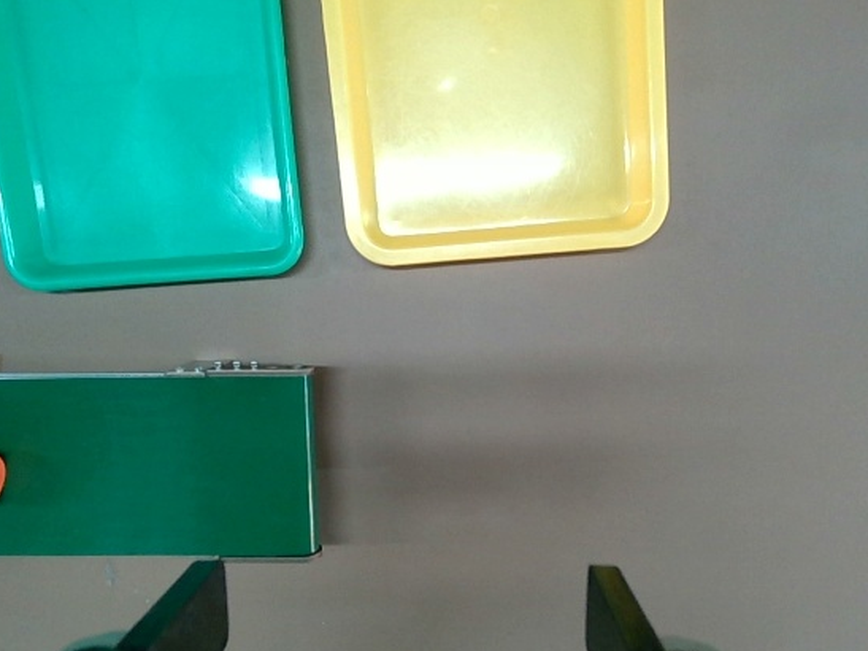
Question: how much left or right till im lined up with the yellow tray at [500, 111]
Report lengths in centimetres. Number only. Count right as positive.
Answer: 5.4

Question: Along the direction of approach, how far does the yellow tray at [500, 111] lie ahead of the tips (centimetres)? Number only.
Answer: 37.7

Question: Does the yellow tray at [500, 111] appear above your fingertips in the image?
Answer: yes

